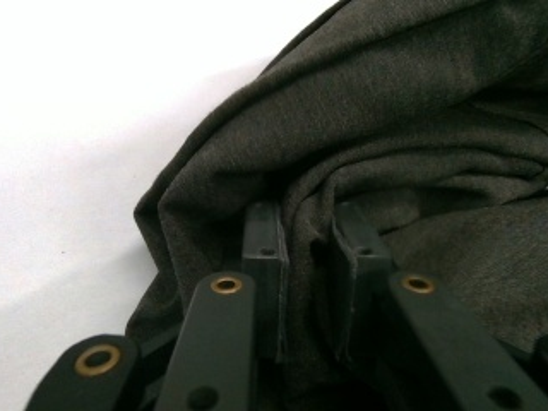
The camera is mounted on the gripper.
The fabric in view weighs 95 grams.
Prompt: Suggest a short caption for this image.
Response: Gripper at a dark cloth

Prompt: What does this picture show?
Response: A robot gripper with dark fingers is at a bunched-up dark grey cloth on a white surface.

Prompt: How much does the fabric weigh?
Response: The fabric weighs 95 grams.

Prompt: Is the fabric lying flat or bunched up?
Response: Bunched up

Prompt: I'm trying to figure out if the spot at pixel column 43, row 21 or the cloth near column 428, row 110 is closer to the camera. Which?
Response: The cloth near column 428, row 110.

